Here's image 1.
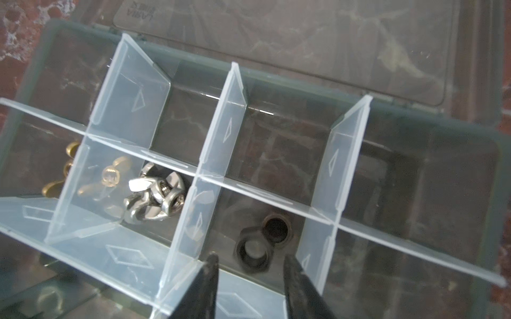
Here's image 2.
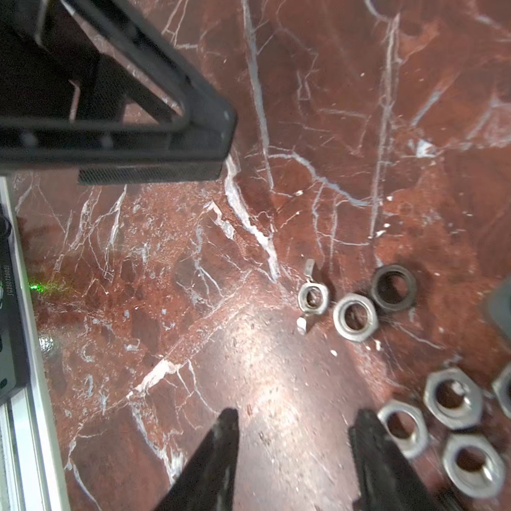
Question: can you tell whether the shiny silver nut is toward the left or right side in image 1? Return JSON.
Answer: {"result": "left"}

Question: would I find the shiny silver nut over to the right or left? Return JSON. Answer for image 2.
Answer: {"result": "right"}

